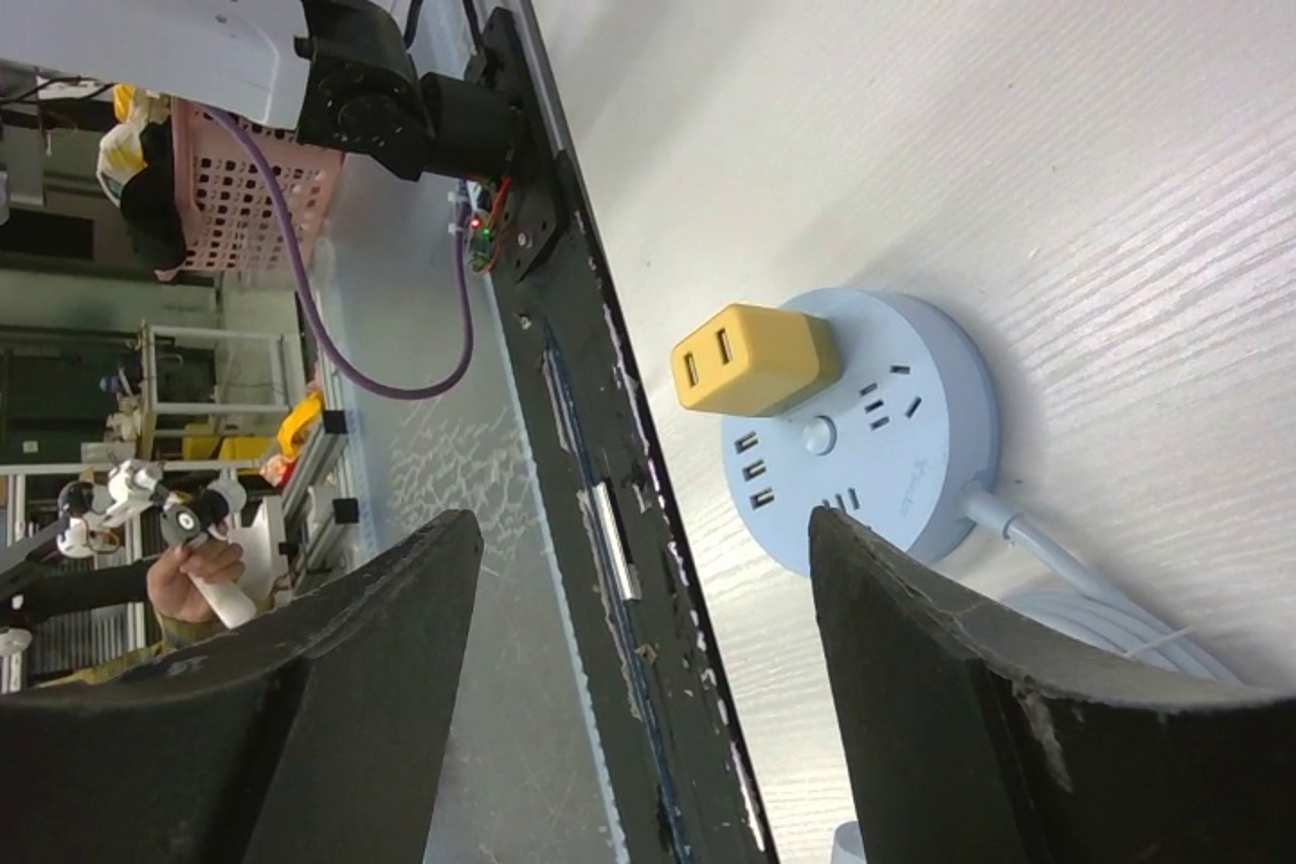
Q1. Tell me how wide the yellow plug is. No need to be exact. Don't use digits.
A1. Six centimetres

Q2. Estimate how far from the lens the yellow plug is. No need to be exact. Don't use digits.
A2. Twenty-five centimetres

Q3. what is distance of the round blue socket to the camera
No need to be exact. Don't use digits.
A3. Twenty-seven centimetres

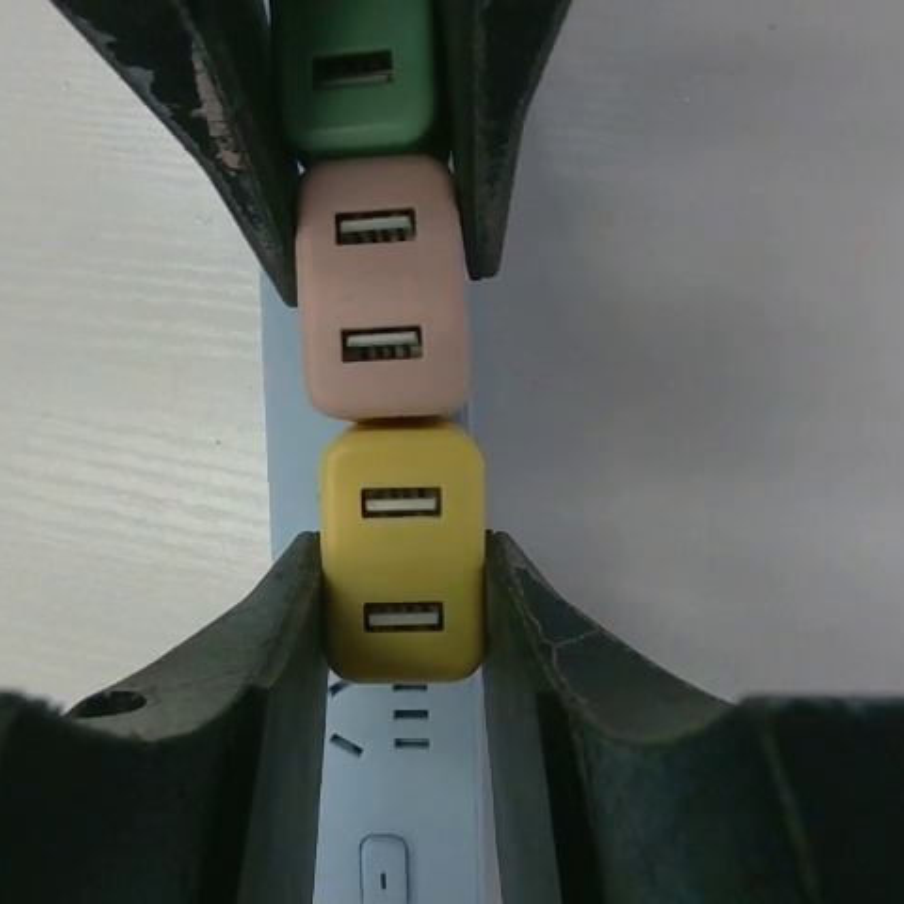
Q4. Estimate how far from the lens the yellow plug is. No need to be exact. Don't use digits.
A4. Thirteen centimetres

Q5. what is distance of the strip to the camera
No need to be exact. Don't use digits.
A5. Seventeen centimetres

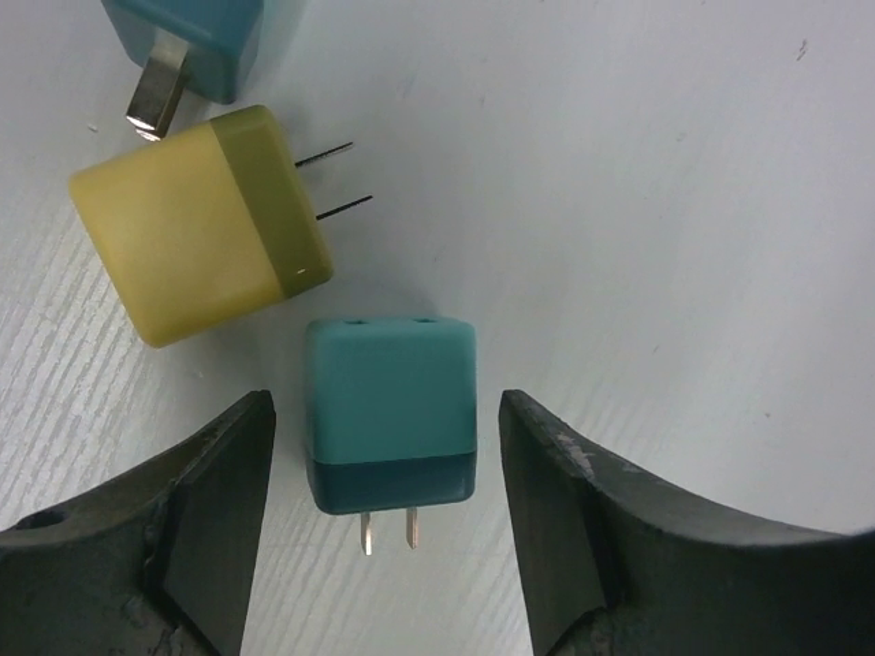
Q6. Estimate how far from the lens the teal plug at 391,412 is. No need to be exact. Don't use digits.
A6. Fourteen centimetres

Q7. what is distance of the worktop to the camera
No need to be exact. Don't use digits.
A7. Eighteen centimetres

